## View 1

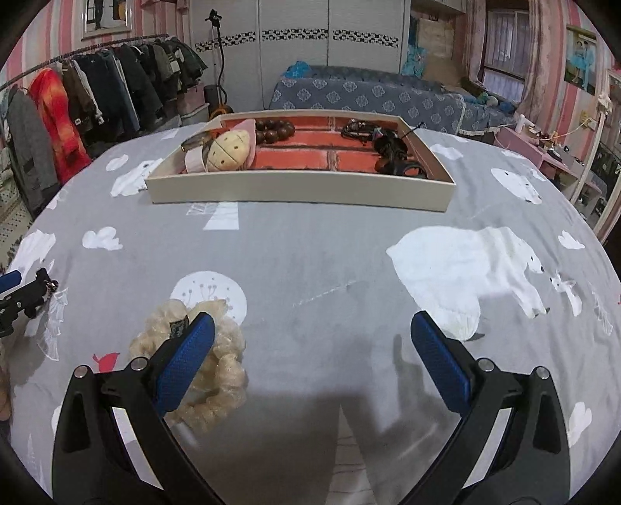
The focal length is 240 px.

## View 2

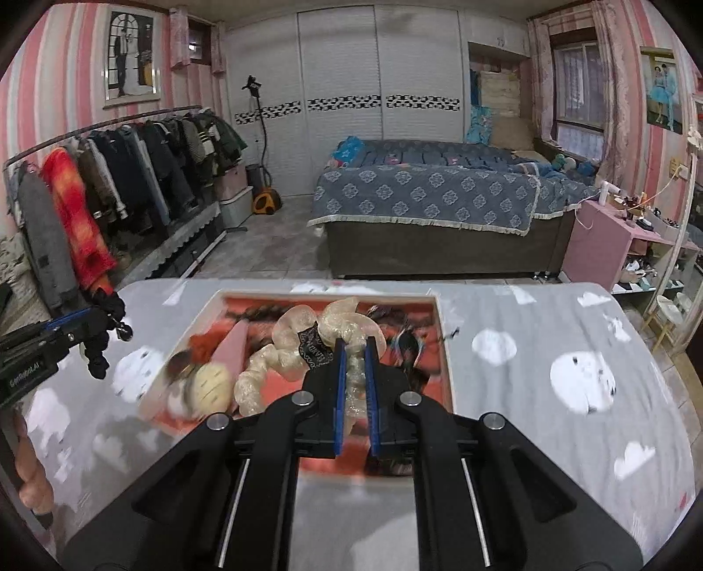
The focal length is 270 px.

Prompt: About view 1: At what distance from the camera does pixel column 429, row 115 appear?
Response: It's roughly 128.3 cm from the lens.

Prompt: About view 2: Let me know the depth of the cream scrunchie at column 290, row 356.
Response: Maybe 14.6 cm.

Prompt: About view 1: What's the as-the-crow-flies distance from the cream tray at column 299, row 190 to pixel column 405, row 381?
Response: My estimate is 17.8 cm.

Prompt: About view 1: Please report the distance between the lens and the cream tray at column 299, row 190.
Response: The cream tray at column 299, row 190 sits about 21.9 cm away.

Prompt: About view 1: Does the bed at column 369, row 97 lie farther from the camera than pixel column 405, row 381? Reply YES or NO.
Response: YES

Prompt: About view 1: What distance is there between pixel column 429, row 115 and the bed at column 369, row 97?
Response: That's roughly 43.5 cm.

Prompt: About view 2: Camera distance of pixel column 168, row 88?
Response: That's 167.7 cm.

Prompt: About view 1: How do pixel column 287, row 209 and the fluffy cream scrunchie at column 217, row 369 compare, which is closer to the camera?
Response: It's the fluffy cream scrunchie at column 217, row 369.

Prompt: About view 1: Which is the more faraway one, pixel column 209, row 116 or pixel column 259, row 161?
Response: Pixel column 209, row 116 is the more distant one.

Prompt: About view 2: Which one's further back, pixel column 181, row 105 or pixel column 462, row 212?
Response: I'd go with pixel column 181, row 105.

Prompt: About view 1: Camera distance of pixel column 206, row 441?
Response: 8.7 cm, roughly.

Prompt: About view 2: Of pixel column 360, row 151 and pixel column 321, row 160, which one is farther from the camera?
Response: That's pixel column 321, row 160.

